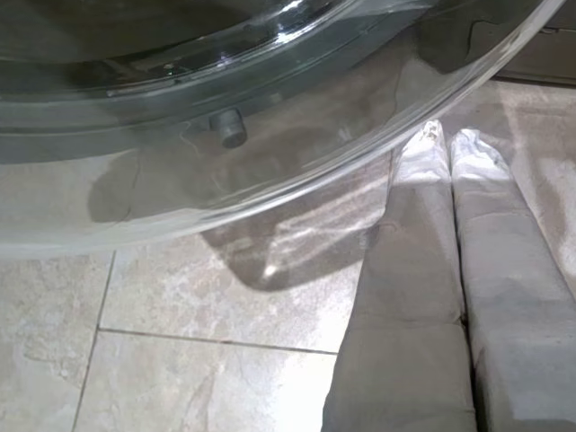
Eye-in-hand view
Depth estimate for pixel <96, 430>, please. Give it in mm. 743 mm
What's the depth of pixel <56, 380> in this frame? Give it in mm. 768 mm
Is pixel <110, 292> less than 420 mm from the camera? No
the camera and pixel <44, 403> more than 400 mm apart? Yes
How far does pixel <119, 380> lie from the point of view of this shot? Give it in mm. 755 mm
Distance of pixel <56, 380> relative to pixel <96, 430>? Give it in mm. 80 mm
